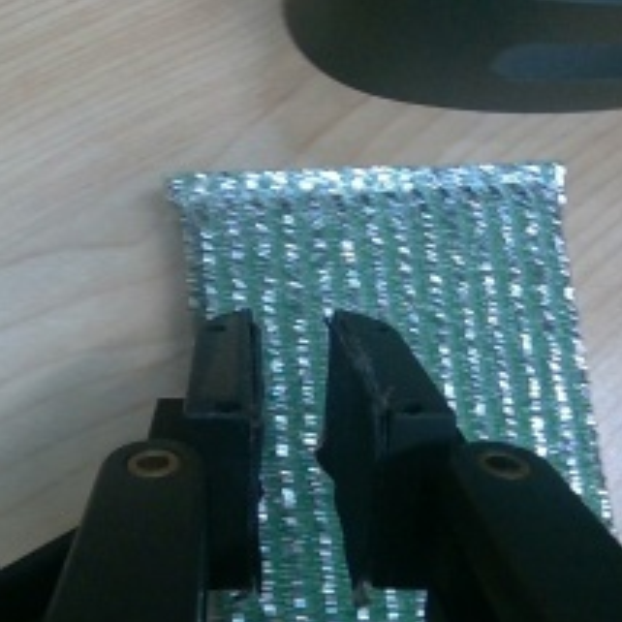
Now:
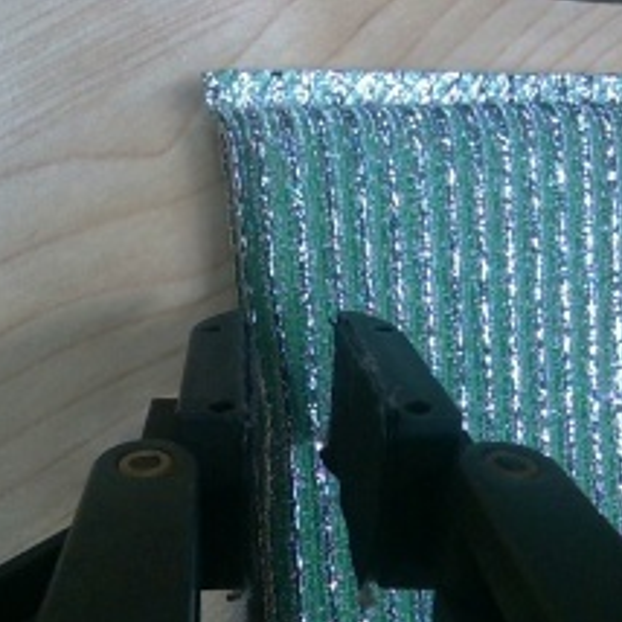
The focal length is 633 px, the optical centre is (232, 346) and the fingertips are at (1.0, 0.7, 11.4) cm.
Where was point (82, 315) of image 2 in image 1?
[69, 370]
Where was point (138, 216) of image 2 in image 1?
[116, 292]
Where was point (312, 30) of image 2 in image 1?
[268, 147]
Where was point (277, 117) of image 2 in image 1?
[224, 206]
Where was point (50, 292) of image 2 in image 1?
[45, 350]
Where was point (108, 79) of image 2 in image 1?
[99, 189]
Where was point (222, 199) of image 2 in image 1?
[187, 278]
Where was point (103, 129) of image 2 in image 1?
[92, 225]
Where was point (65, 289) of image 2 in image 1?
[56, 348]
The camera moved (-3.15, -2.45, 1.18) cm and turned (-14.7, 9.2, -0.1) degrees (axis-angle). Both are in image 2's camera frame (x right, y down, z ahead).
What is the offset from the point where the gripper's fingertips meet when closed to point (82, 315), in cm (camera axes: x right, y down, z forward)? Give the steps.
In image 1: (69, 370)
Lens distortion: small
With the camera's turn undone = (69, 370) rotated by (14.7, -9.2, 0.1) degrees = (-51, 201)
Parallax in x = -51 - 82 = -133 px
Pixels from centre = -51 - 232 = -283 px
Depth = (focal length * move right - pixels from centre * move ahead) / parallax = (633 * (-3.15) - (-283) * 1.18) / (-133) = (-1993.95 - (-333.94)) / (-133) = -1660.01 / (-133) = 12.5 cm
Right of the camera = (x - centre x) * depth / focal length = (82 - 232) * 12.5 / 633 = -3.0 cm
Down from the camera = (y - centre y) * depth / focal length = (315 - 346) * 12.5 / 633 = -0.6 cm
From the fingertips = (right, down, depth) - fingertips = (-3.0, -0.6, 12.5) - (1.0, 0.7, 11.4) = (-4.0, -1.3, 1.1) cm
Would the fingertips close on that exact spot? no
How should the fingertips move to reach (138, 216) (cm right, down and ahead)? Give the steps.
In image 1: (116, 292)
Lens distortion: small
With the camera's turn undone = (116, 292) rotated by (14.7, -9.2, 0.1) degrees = (-4, 114)
Parallax in x = -4 - 138 = -142 px
Pixels from centre = -4 - 232 = -236 px
Depth = (focal length * move right - pixels from centre * move ahead) / parallax = (633 * (-3.15) - (-236) * 1.18) / (-142) = (-1993.95 - (-278.48)) / (-142) = -1715.47 / (-142) = 12.1 cm
Right of the camera = (x - centre x) * depth / focal length = (138 - 232) * 12.1 / 633 = -1.8 cm
Down from the camera = (y - centre y) * depth / focal length = (216 - 346) * 12.1 / 633 = -2.5 cm
From the fingertips = (right, down, depth) - fingertips = (-1.8, -2.5, 12.1) - (1.0, 0.7, 11.4) = (-2.8, -3.2, 0.7) cm
Would the fingertips close on that exact spot? no
